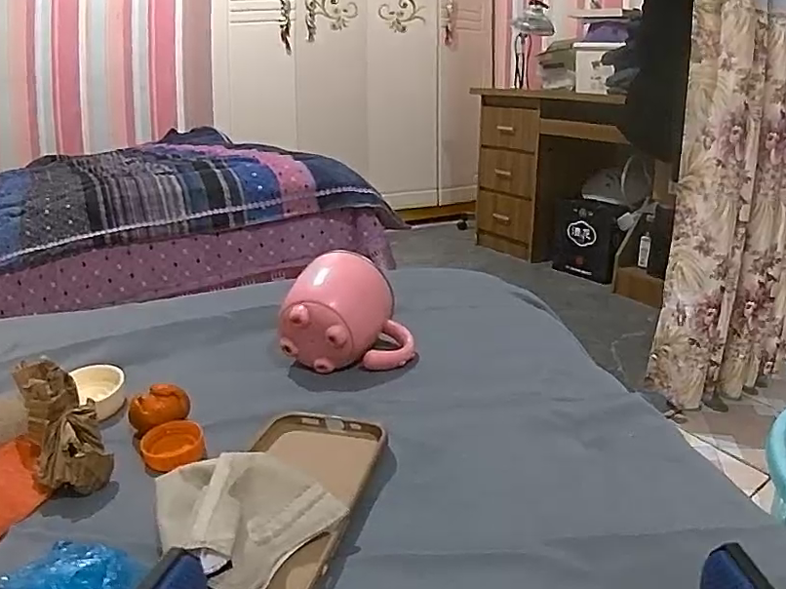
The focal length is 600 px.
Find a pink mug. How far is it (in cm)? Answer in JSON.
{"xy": [336, 311], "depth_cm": 41.6}
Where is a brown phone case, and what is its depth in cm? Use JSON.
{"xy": [331, 448], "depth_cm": 34.6}
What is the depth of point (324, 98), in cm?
261.4
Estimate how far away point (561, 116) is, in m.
2.224
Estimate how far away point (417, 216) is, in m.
3.169
